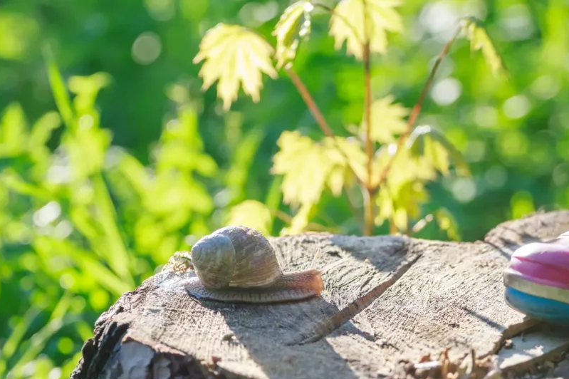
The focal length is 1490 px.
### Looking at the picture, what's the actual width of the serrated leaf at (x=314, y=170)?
2.3 in

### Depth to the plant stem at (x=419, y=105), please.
41.6 in

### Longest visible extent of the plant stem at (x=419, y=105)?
5.0 in

